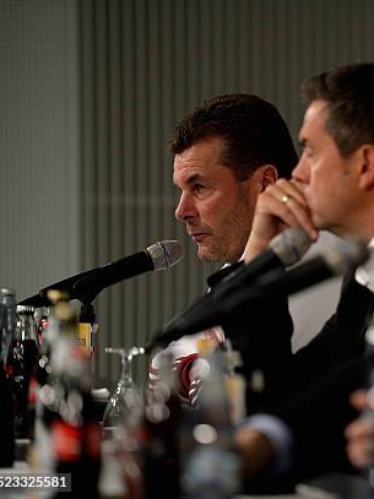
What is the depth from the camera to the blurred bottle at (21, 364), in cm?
505.5
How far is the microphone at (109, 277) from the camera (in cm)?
501.6
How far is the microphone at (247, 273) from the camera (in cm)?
348.8
